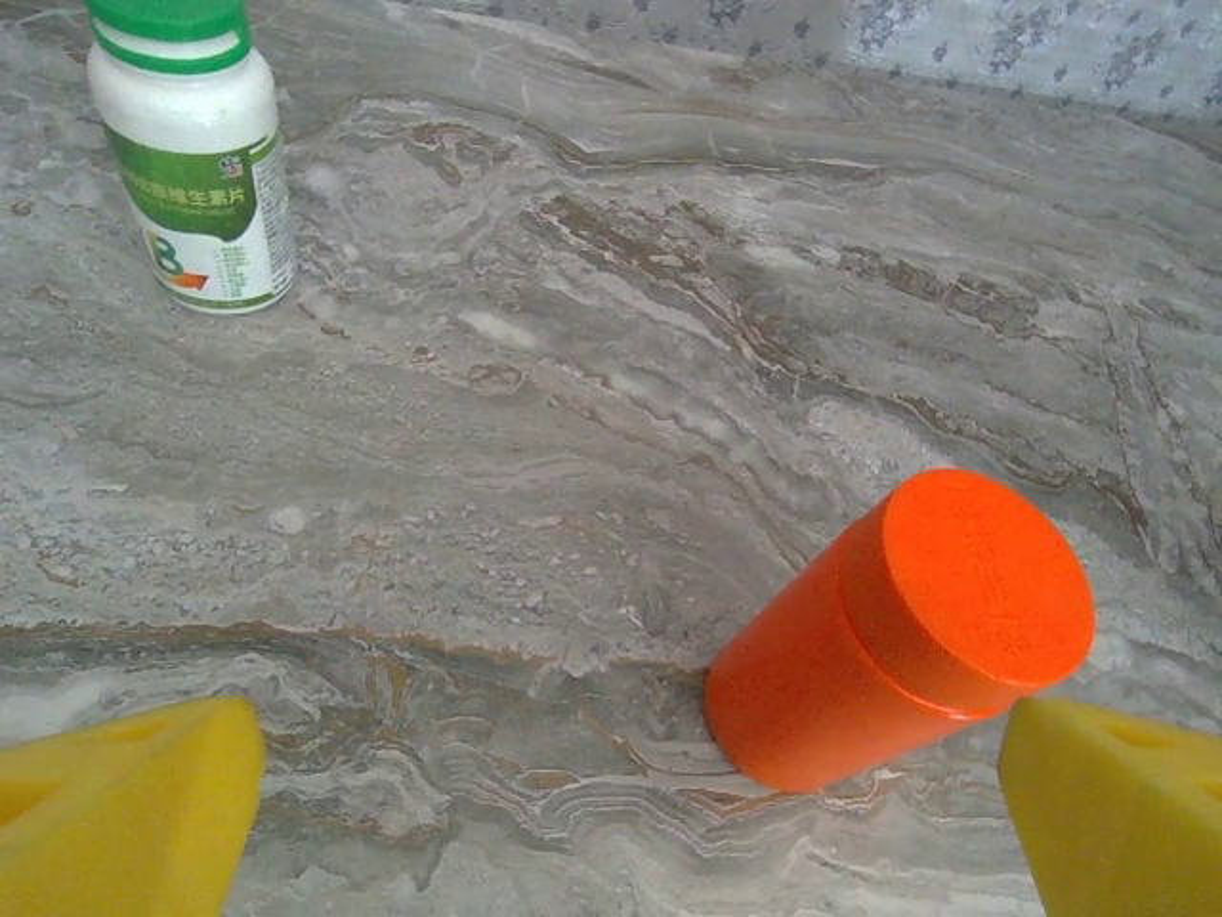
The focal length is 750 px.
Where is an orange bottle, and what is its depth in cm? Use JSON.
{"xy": [948, 606], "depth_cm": 14.9}
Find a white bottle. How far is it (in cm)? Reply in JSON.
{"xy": [184, 90], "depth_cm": 20.9}
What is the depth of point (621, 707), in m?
0.233
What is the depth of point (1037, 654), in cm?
14.9
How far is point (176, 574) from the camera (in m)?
0.222
